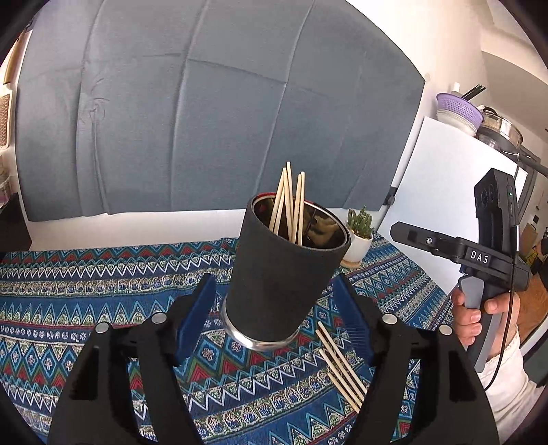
Estimate depth: the spot at 334,182.
59.9 centimeters.
Please estimate how far the white fridge at 445,192 lies from the spot at 323,245.
72.5 centimeters.
Distance, the dark cup at 281,281 to the spot at 308,352?
14.2 centimeters.
The dark cup at 281,281 — depth?
17.7 centimeters.
Does the gap between the lens and the spot at 129,259 exceed 10 centimeters? (Y/N)
Y.
From the camera, how far is the white fridge at 445,192?
60.5 centimeters.
Work out how far the spot at 395,320 is from the camera's viewpoint.
7.1 centimeters.
